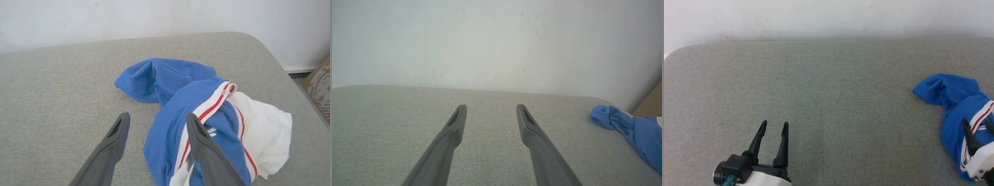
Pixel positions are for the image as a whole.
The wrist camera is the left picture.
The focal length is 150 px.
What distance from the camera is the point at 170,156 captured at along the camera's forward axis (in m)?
0.17

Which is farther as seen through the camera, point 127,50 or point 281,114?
point 127,50

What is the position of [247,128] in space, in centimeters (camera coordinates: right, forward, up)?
(12.5, 22.2, -5.3)

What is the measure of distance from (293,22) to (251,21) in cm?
15.7

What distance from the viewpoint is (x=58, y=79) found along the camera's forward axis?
299 millimetres

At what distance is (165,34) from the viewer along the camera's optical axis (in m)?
0.53

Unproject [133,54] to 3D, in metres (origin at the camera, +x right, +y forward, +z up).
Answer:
(-0.075, 0.355, 0.089)

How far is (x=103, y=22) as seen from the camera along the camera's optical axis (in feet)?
1.60

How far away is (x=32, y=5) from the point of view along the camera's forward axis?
42.4cm

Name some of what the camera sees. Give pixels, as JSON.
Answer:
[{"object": "garment", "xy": [176, 89]}]

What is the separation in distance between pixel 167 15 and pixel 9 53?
0.46m

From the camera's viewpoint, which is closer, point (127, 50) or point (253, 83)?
point (253, 83)

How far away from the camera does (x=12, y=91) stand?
0.28 m

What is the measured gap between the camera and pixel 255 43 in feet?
1.29

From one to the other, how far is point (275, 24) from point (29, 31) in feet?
2.72

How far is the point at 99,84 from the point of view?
0.943ft

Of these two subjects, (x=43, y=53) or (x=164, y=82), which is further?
(x=43, y=53)

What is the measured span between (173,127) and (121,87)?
0.402ft
